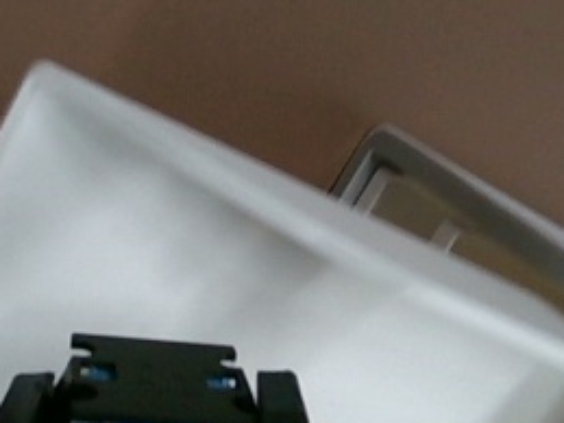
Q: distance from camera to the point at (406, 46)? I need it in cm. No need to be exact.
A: ~39 cm.
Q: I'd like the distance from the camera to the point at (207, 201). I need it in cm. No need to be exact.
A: ~24 cm.
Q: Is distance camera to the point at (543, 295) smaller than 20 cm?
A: No.
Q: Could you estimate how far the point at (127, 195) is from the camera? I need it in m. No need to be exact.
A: ~0.22 m.
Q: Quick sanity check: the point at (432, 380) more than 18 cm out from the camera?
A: Yes.
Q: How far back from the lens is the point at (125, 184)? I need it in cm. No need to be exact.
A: ~22 cm.
